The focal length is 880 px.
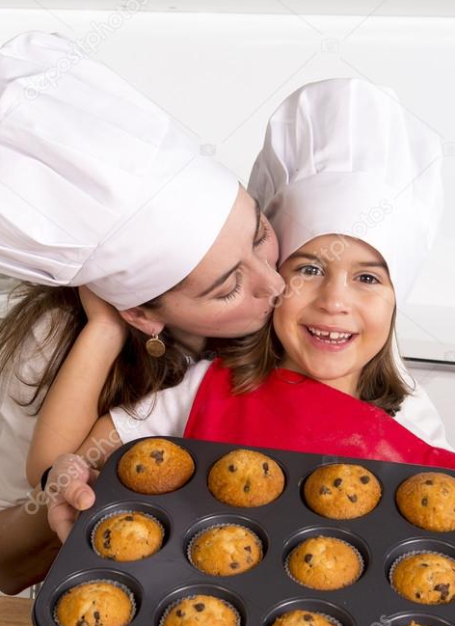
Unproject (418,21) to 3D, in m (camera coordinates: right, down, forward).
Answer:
(0.56, -0.86, 2.57)

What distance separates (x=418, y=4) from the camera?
7.97 ft

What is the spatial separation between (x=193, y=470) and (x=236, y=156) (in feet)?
5.91

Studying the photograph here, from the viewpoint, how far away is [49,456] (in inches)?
48.5

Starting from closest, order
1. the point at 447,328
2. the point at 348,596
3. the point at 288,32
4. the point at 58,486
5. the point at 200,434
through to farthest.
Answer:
the point at 348,596, the point at 58,486, the point at 200,434, the point at 447,328, the point at 288,32

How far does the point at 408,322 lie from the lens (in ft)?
7.60

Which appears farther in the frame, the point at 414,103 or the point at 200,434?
the point at 414,103

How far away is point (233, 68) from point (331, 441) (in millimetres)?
1779

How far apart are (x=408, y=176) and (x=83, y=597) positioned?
2.47 ft

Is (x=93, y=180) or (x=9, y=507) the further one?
(x=9, y=507)

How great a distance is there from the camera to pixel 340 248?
48.6 inches

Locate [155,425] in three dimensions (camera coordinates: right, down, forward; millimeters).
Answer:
(-104, 164, 1297)

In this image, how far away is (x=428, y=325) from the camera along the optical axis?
90.7 inches

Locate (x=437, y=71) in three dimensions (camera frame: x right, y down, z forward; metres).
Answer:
(0.62, -0.71, 2.57)

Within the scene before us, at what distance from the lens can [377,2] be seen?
2.46 metres

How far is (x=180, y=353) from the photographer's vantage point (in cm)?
138

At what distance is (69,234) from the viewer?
109 centimetres

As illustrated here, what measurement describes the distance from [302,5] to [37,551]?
5.92 feet

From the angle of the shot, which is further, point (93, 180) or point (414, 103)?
point (414, 103)

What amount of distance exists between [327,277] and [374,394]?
0.25 meters

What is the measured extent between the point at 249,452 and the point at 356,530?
0.16 meters

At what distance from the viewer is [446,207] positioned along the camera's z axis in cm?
263

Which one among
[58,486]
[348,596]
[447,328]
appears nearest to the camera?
[348,596]
